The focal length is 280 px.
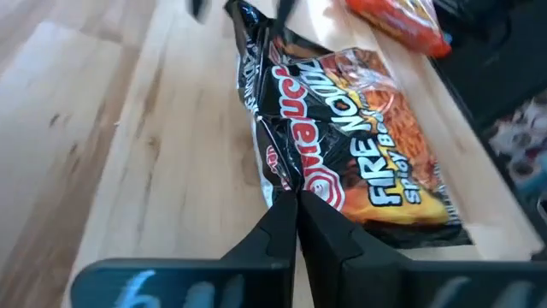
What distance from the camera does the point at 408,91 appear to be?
0.274 meters

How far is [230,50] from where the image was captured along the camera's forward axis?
0.184 metres

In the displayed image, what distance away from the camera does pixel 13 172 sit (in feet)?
0.306

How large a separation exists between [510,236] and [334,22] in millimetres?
247

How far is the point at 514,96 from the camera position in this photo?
73.14 inches

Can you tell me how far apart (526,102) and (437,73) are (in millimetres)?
2027

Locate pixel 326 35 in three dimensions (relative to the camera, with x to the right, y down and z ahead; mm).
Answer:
(48, -115, 262)

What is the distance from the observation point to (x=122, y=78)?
13.4cm

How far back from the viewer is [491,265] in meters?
0.036

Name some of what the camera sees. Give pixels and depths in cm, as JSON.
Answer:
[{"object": "dark packet", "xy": [359, 154], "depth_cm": 13.1}]

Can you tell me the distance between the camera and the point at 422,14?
1.100ft

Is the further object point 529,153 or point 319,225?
point 529,153

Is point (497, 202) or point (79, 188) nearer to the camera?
point (79, 188)

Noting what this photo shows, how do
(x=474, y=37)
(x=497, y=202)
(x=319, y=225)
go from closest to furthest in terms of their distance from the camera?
1. (x=319, y=225)
2. (x=497, y=202)
3. (x=474, y=37)

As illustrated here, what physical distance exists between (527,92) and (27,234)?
8.064 ft

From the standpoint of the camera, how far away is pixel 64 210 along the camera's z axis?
0.308ft

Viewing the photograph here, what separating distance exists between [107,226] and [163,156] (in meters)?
0.036

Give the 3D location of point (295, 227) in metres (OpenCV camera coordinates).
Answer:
(0.005, 0.019, 0.076)
